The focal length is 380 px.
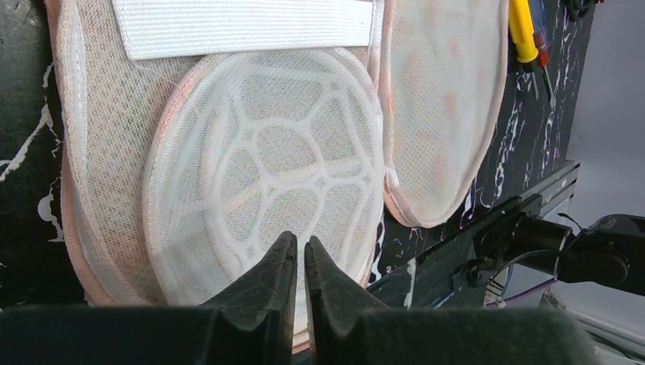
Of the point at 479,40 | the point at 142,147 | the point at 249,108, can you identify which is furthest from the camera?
the point at 479,40

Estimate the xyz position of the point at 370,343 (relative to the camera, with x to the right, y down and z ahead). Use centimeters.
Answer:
(0.4, 1.3, 3.1)

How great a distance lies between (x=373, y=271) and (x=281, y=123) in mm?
152

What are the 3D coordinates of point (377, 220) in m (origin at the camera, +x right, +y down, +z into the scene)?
(0.033, 0.024, 0.235)

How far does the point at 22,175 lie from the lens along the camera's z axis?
0.404 feet

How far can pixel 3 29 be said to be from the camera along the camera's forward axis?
0.371 feet

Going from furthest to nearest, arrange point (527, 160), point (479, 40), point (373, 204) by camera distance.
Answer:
point (527, 160), point (479, 40), point (373, 204)

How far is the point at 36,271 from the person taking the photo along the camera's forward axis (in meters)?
0.131

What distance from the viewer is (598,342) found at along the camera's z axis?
70.7cm

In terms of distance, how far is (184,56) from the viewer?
140 millimetres

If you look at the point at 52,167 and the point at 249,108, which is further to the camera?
the point at 249,108

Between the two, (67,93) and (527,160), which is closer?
(67,93)

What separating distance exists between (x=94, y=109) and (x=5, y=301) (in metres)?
0.075

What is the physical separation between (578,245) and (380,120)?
33.7 centimetres

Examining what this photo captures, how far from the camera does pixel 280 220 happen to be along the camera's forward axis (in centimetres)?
20.3

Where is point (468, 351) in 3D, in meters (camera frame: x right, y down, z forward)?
(0.012, 0.014, 0.031)

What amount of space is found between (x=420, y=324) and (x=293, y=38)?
15.5 centimetres

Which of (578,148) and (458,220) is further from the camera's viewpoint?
(578,148)

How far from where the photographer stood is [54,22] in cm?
11.5

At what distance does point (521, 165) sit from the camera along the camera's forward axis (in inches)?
19.07

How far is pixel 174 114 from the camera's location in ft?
0.441

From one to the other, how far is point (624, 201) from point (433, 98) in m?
0.560

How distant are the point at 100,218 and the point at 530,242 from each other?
47.2 cm
